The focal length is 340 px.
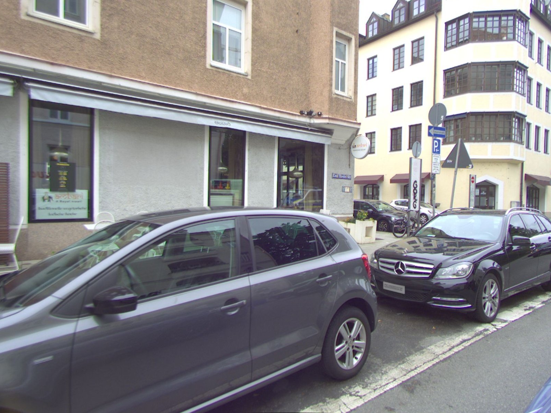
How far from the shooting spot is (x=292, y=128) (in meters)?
10.4

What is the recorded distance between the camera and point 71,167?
7.44m

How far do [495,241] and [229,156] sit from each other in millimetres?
7435

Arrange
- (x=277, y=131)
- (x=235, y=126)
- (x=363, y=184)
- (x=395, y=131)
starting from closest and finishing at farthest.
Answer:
(x=235, y=126) < (x=277, y=131) < (x=395, y=131) < (x=363, y=184)

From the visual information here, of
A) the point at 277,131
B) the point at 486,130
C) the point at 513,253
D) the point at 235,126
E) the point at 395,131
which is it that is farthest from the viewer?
the point at 395,131

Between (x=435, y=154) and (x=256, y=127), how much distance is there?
19.2 meters

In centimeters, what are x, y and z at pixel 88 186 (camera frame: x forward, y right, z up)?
(774, -411, 42)

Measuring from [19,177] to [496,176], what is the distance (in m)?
24.9

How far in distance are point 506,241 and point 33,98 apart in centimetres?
855

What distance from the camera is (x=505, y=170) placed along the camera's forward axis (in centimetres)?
2196

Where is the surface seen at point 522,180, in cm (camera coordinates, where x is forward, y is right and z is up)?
(2320, 1741, 178)

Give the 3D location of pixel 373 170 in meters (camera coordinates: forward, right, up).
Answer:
(29.17, 8.48, 2.97)

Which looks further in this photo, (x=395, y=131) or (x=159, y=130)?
(x=395, y=131)

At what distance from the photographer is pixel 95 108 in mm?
7664

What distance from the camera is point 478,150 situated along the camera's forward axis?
21.9 meters

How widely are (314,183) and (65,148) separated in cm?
749

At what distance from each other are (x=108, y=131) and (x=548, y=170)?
31.2 m

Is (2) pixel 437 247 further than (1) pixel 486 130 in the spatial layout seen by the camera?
No

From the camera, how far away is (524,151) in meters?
22.1

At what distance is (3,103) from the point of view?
6.77 metres

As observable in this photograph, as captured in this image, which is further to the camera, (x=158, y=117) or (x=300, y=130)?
(x=300, y=130)

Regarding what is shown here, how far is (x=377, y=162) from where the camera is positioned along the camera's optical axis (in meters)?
28.8

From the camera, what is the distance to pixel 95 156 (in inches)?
303
